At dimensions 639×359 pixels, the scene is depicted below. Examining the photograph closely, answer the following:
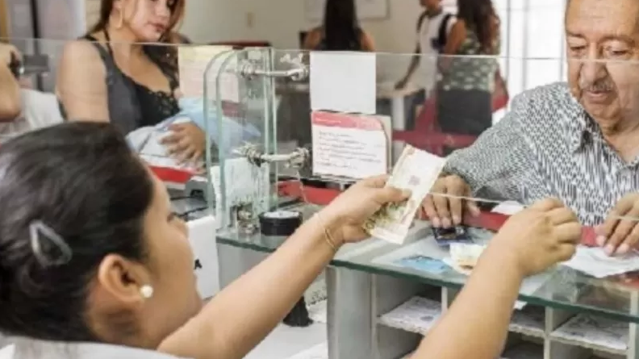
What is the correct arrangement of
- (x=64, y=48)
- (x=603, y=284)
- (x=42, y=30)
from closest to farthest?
(x=603, y=284), (x=64, y=48), (x=42, y=30)

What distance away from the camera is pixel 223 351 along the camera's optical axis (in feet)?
3.82

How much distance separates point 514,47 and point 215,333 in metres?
4.27

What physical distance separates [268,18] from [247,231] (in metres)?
5.46

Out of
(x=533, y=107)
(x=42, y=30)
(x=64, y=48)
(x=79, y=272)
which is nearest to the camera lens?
(x=79, y=272)

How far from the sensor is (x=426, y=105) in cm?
133

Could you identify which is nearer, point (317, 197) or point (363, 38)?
point (317, 197)

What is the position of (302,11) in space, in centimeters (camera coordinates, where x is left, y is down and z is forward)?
(12, -120, 651)

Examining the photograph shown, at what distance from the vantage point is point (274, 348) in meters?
1.46

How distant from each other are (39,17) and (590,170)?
449 cm

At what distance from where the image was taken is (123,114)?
2178mm

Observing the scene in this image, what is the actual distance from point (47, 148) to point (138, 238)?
12 centimetres

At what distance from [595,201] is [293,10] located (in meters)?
5.40

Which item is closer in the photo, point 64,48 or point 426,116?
point 426,116

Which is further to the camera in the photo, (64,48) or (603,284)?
(64,48)

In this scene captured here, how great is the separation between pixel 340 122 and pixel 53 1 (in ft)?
14.8

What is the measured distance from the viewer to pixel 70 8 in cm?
540

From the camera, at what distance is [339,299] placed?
124 centimetres

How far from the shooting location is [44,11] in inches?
211

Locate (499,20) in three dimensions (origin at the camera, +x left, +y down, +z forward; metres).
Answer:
(-1.01, -0.89, 5.01)

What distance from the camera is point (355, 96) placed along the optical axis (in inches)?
50.0

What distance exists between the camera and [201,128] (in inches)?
62.7

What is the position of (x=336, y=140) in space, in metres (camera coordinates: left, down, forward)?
(-0.03, -0.06, 1.29)
